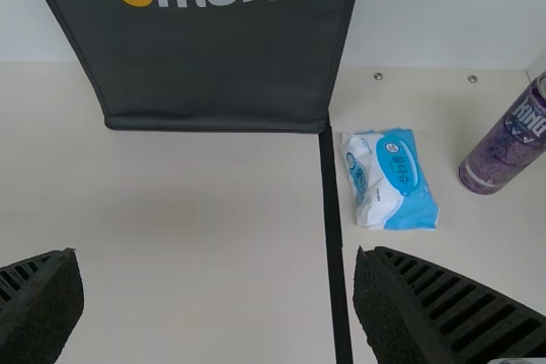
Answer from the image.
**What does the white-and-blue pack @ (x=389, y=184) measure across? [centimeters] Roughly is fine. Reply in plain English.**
Edge to edge, the white-and-blue pack @ (x=389, y=184) spans 8 cm.

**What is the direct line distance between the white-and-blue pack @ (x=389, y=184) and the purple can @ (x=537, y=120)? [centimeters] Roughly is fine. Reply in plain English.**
The Euclidean distance from the white-and-blue pack @ (x=389, y=184) to the purple can @ (x=537, y=120) measures 15 cm.

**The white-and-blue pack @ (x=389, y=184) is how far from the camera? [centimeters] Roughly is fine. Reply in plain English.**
The white-and-blue pack @ (x=389, y=184) has a depth from the camera of 44 cm.

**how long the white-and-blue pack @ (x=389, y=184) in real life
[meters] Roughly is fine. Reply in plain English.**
The overall length of the white-and-blue pack @ (x=389, y=184) works out to 0.12 m.

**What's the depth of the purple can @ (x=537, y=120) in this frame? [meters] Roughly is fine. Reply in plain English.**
The estimated depth of the purple can @ (x=537, y=120) from the camera is 0.38 m.

